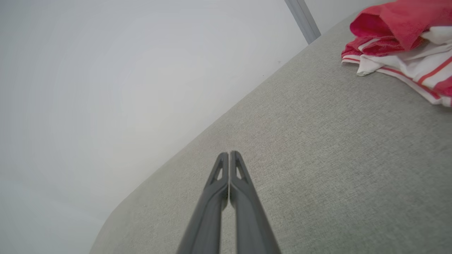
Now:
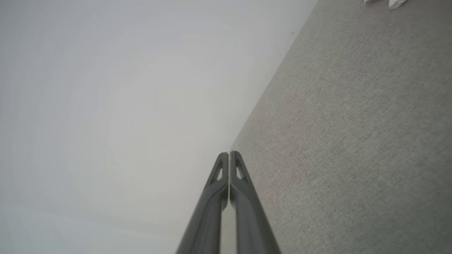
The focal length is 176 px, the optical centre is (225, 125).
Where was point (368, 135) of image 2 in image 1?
[312, 162]
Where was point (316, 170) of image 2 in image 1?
[264, 178]
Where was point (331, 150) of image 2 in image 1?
[281, 166]
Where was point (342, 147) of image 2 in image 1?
[290, 166]
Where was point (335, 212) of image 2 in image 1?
[270, 215]
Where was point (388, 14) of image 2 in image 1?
[354, 78]
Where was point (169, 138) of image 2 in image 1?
[129, 112]
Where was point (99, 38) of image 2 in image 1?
out of view
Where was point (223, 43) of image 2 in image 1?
[218, 44]
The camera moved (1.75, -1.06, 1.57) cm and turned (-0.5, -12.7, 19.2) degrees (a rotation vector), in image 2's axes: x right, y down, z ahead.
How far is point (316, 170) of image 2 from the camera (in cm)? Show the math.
Same point in image 1: (264, 178)
Lens distortion: small
Without the rotation = (264, 178) rotated by (0.5, 12.7, -19.2) degrees = (324, 157)
Disparity in y = 157 − 170 = -13 px
Pixels from centre = 157 − 125 = 32 px
Depth = (focal length × move down − pixels from centre × move ahead) / disparity = (176 × (-1.06) − 32 × 1.57) / (-13) = (-186.56 − 50.24) / (-13) = -236.8 / (-13) = 18.2 cm
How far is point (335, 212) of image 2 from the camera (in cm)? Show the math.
Same point in image 1: (270, 215)
Lens distortion: small
Without the rotation = (270, 215) rotated by (0.5, 12.7, -19.2) degrees = (345, 194)
Disparity in y = 194 − 212 = -18 px
Pixels from centre = 194 − 125 = 69 px
Depth = (focal length × move down − pixels from centre × move ahead) / disparity = (176 × (-1.06) − 69 × 1.57) / (-18) = (-186.56 − 108.33) / (-18) = -294.89 / (-18) = 16.4 cm
